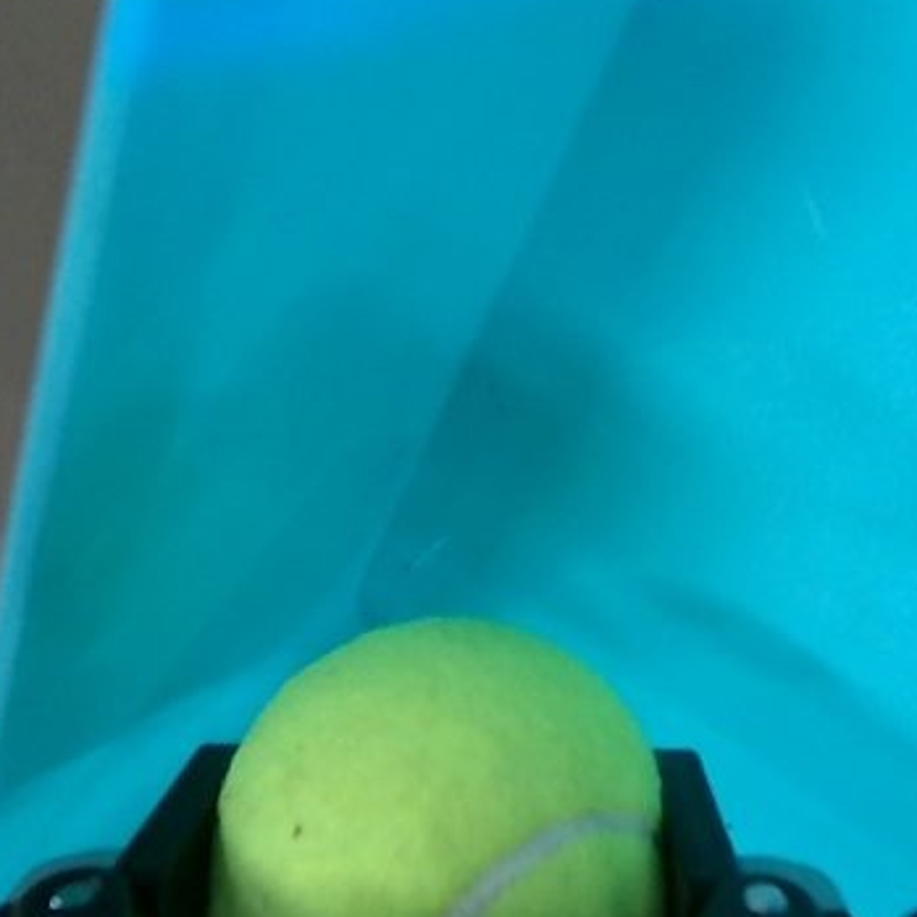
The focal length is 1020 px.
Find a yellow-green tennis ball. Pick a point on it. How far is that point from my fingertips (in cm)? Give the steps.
Where the fingertips would meet: pixel (454, 797), depth: about 16.4 cm
Yellow-green tennis ball: pixel (437, 871), depth: about 11.3 cm
Ahead = object depth - fingertip depth = 11.3 - 16.4 = -5.1 cm
Right of the fingertips: about 0.1 cm
Down from the fingertips: about -1.0 cm
Straight-line distance = sqrt(ahead^2 + right^2 + down^2) = sqrt((-5.1)^2 + 0.1^2 + (-1.0)^2) = 5.2 cm
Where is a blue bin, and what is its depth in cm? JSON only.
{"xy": [752, 245], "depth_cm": 16.9}
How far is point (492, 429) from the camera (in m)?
0.20
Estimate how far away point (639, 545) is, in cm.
19.9
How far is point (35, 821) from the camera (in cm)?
16.4
